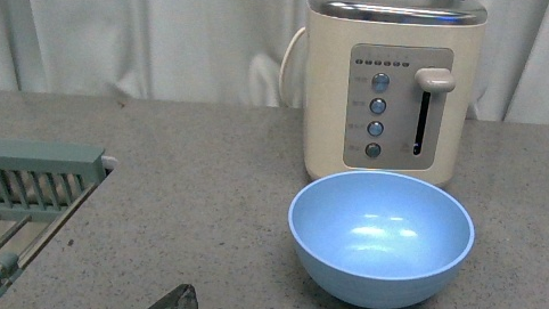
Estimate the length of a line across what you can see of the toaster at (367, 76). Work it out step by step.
Physical span: about 14.9 cm
Edge pixels: (306, 73), (471, 82)
Apparent span = sqrt((471 - 306)^2 + (82 - 73)^2) = 165 px
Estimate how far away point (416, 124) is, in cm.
41.6
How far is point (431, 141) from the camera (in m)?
0.428
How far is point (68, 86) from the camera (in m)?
0.674
